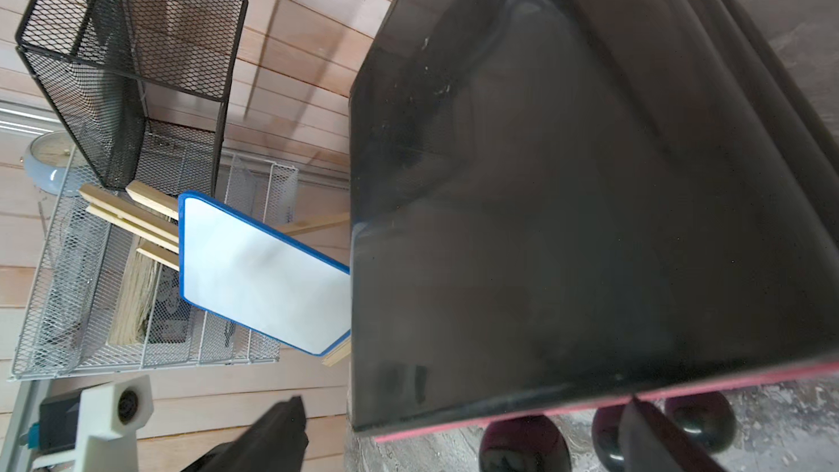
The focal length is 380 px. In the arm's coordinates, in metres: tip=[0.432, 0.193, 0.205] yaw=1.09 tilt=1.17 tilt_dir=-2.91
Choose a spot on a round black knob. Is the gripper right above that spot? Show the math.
Round black knob: at (523, 446)
Going straight down, the gripper lands at: (519, 415)
Error right in the picture ≈ -0.019 m
Error up in the picture ≈ -0.013 m
Picture right, in the arm's axes = (cos(yaw), sin(yaw)) = (cos(1.09), sin(1.09)) = (0.462, 0.887)
Picture up, in the arm's axes = (-sin(yaw), cos(yaw)) = (-0.887, 0.462)
Move = error right × picture right + error up × picture up = -0.019 × (0.462, 0.887) + (-0.013) × (-0.887, 0.462) = (0.003, -0.023) m
Goal = tip + move = (0.432, 0.193) + (0.003, -0.023) = (0.435, 0.170) m
Distance to move = √(0.003² + (-0.023)²) = 0.023 m
Lined up (within 0.02 m)? 0.023 ≥ 0.02, so no
